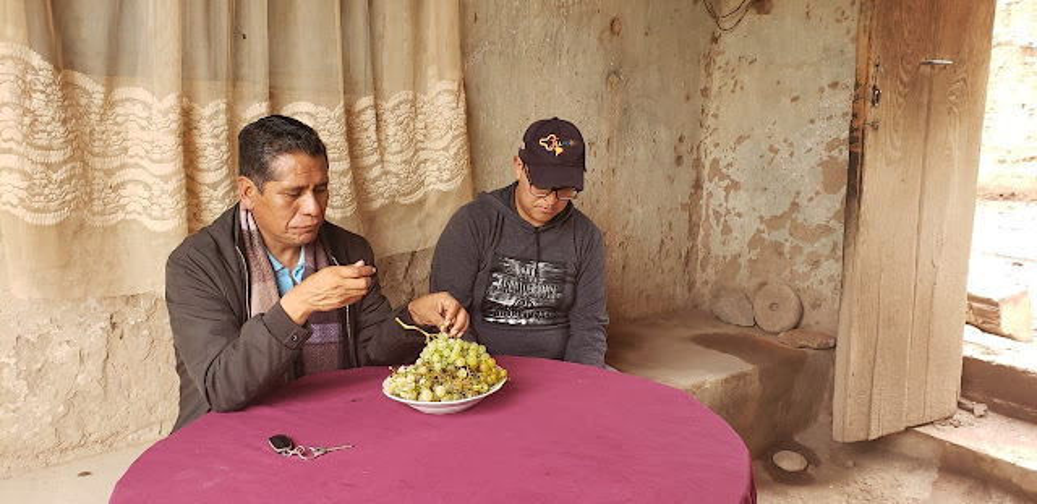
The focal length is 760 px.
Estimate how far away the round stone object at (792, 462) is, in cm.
395.0
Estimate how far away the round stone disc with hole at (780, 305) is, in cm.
437.5
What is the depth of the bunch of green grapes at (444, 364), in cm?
170.3
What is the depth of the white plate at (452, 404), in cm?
167.9
